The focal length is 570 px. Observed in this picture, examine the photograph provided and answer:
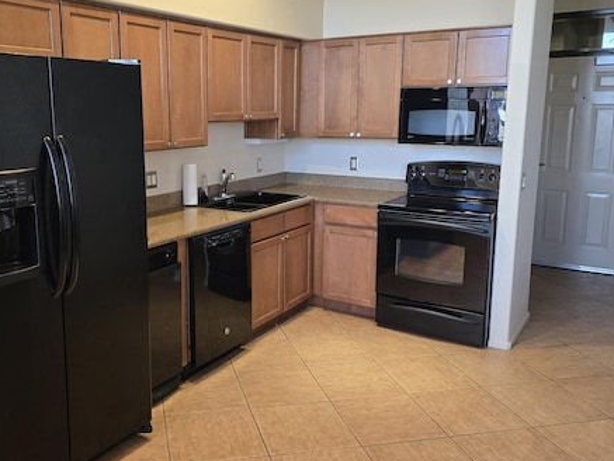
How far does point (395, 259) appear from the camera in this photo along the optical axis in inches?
160

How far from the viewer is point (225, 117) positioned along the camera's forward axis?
149 inches

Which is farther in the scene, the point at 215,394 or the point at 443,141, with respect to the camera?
the point at 443,141

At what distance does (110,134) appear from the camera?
231 centimetres

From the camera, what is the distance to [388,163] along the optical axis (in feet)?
15.7

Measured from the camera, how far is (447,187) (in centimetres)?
433

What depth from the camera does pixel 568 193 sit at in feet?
18.8

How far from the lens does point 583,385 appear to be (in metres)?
3.47

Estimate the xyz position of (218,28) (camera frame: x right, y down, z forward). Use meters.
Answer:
(-0.58, -1.32, 3.64)

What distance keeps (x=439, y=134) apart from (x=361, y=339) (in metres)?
1.58

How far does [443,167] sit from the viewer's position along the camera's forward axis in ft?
14.3

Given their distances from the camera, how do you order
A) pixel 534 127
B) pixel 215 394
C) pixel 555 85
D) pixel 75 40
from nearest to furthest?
pixel 75 40, pixel 215 394, pixel 534 127, pixel 555 85

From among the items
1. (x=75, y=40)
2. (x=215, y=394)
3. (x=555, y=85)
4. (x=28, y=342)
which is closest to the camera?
(x=28, y=342)

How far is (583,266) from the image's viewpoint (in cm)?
582

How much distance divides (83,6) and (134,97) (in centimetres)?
68

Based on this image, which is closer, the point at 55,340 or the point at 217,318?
the point at 55,340

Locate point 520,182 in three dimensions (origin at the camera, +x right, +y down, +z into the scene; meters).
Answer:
(1.32, -0.31, 3.69)

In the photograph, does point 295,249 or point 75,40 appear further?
point 295,249

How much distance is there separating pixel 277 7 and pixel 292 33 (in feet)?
0.85

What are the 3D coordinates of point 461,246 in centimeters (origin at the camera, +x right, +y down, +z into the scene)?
(100, 10, 384)

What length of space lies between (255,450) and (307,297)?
189cm

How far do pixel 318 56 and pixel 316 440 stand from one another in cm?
302

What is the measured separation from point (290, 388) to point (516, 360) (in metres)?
1.49
